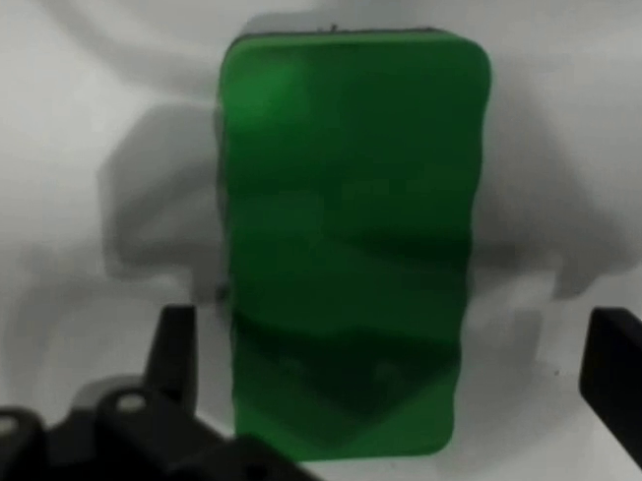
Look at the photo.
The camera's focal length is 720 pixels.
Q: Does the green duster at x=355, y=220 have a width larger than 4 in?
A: no
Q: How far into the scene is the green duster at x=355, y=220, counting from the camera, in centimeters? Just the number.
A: 15.7
